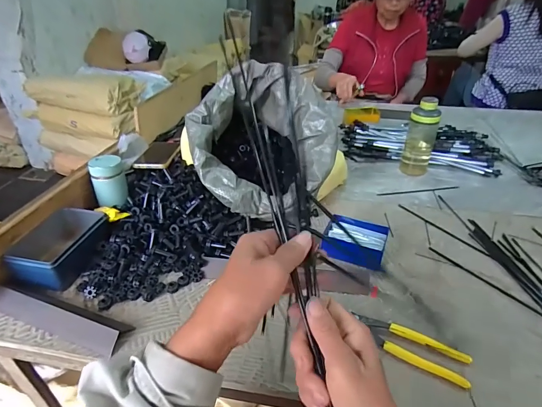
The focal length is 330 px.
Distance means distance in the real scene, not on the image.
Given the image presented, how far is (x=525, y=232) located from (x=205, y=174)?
674 millimetres

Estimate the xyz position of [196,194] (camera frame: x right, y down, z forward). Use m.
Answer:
(-0.150, -0.019, 0.673)

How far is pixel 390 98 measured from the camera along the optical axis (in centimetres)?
177.3

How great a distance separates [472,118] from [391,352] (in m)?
1.18

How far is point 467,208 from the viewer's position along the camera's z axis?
78.2cm

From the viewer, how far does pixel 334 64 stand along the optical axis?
1663 mm

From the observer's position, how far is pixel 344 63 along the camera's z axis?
1653 mm

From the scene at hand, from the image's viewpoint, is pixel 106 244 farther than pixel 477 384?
Yes

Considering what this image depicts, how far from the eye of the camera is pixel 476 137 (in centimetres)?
109.3

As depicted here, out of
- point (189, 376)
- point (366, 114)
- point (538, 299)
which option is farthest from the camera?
point (366, 114)

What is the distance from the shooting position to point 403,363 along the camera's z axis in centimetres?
44.9

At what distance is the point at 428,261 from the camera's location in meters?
0.62

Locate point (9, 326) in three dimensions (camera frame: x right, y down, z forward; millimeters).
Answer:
(-389, 183, 496)

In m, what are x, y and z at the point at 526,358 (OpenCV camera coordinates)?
(0.349, 0.212, 0.456)

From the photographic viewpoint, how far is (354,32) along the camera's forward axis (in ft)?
5.17

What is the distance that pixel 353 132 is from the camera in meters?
1.02

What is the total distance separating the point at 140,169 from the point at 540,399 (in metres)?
0.79

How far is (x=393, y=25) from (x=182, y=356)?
5.944 feet

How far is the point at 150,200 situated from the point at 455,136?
95.2 cm

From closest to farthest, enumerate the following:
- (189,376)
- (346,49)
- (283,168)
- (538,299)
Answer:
(189,376)
(538,299)
(283,168)
(346,49)

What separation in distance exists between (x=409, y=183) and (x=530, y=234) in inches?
11.10

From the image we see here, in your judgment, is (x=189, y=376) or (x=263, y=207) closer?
(x=189, y=376)

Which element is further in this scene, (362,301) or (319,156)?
(319,156)
